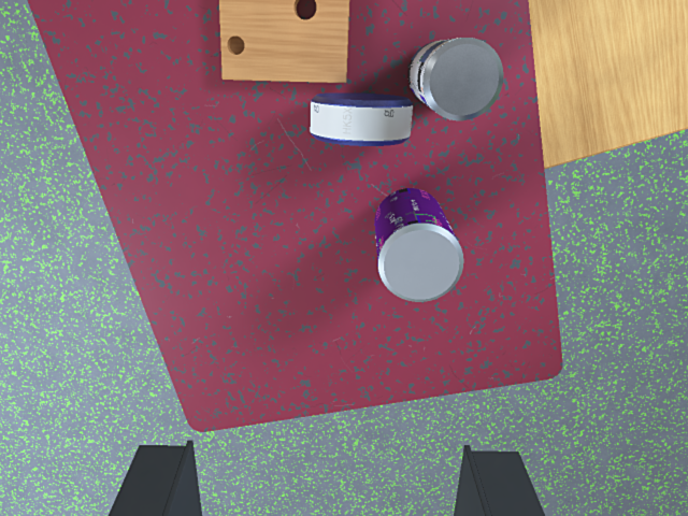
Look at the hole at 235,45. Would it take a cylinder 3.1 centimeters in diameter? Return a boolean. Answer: False
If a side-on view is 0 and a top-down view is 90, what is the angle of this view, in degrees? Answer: Approx. 69 deg
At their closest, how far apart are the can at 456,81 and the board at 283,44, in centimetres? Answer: Approx. 5.4 centimeters
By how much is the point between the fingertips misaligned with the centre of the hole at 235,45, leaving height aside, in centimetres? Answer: Approx. 13.8 centimeters
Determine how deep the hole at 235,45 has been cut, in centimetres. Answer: Approx. 1.0 centimeters
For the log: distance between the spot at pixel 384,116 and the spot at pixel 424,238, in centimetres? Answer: Approx. 10.0 centimeters
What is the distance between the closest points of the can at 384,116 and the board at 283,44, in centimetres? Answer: Approx. 0.9 centimeters
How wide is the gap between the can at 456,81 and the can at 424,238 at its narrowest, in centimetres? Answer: Approx. 7.8 centimeters
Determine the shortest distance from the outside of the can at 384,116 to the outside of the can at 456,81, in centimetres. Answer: Approx. 0.7 centimeters
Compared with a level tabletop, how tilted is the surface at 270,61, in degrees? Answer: Approx. 0 deg
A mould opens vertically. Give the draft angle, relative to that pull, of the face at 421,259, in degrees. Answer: Approx. 90 deg
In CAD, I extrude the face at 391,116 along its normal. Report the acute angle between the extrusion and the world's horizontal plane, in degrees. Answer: Approx. 55 deg
